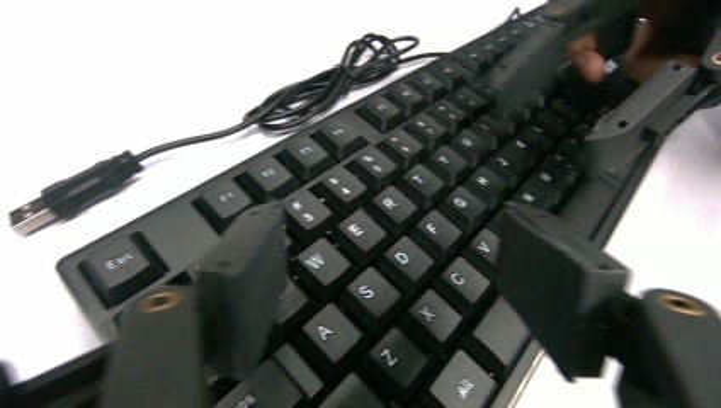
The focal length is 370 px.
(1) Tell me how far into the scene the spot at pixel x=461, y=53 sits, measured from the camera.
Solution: 22.4 centimetres or so.
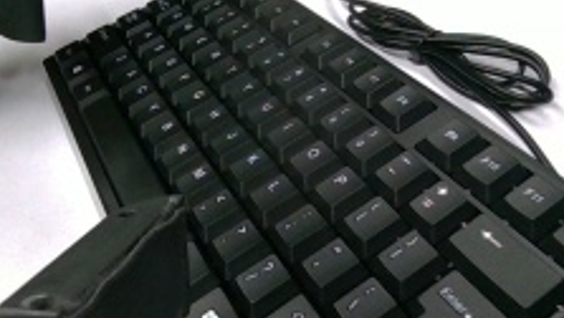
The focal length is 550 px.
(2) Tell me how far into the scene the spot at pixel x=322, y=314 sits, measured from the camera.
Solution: 16.1 centimetres or so.
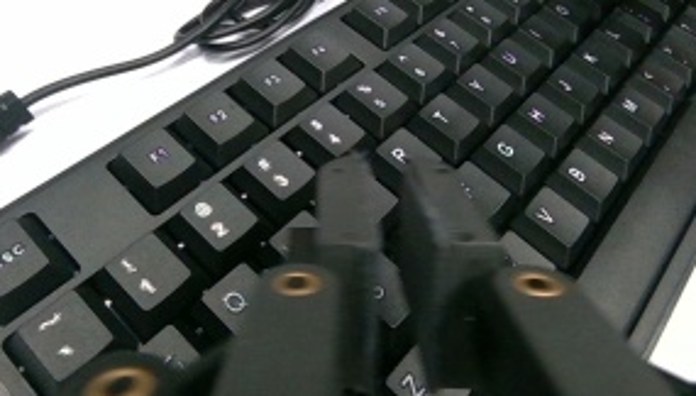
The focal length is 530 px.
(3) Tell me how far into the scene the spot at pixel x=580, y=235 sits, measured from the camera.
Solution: 13.6 centimetres or so.
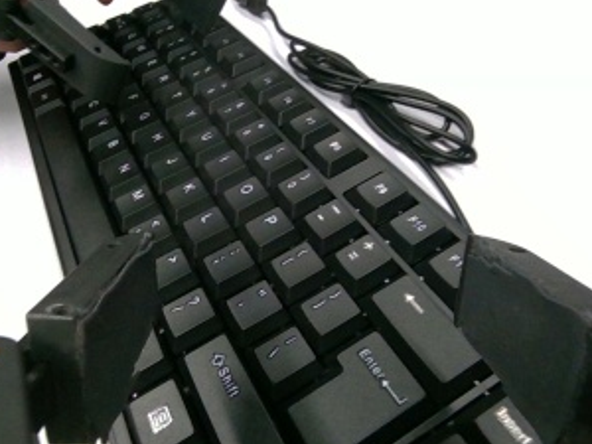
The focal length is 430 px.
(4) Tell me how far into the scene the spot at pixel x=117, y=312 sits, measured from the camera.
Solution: 7.0 centimetres or so.
